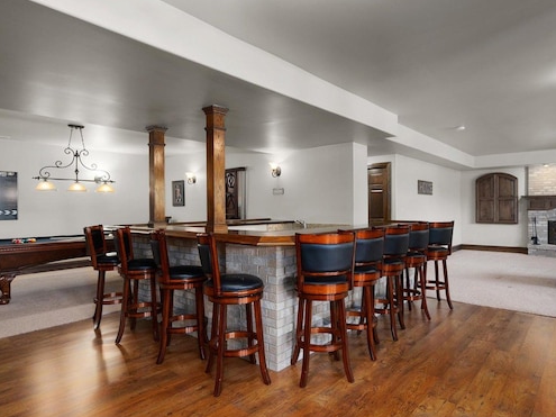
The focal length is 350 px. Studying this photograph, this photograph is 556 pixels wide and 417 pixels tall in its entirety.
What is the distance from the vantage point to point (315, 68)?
11.7ft

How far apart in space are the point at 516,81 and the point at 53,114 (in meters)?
5.40

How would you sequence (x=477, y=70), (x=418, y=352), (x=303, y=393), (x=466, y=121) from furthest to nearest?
(x=466, y=121) > (x=477, y=70) > (x=418, y=352) > (x=303, y=393)

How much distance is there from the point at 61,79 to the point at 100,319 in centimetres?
239

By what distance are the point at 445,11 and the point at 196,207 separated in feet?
24.3

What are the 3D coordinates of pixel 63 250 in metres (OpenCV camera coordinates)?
(-3.04, 0.59, 5.27)

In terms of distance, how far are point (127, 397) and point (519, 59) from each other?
172 inches

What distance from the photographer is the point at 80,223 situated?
27.0 feet

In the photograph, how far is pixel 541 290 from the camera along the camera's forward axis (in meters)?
4.96

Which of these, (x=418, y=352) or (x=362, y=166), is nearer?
(x=418, y=352)

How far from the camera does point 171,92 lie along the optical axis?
346cm

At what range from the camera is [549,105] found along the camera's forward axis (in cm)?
470

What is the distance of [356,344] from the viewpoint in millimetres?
3176

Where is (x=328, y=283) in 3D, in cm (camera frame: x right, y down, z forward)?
(36, 52, 245)

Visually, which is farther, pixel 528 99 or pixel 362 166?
pixel 362 166

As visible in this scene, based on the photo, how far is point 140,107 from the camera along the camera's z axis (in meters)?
4.01

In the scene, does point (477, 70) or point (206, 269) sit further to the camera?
point (477, 70)

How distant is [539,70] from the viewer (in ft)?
11.5

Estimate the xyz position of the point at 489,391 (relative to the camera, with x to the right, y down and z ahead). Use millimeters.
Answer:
(1408, 1217, 2282)

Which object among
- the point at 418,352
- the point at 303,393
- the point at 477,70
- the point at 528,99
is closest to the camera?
the point at 303,393

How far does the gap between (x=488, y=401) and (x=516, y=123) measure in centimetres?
517

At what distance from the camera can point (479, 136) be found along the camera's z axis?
22.2ft

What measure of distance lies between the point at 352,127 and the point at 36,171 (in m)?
6.52
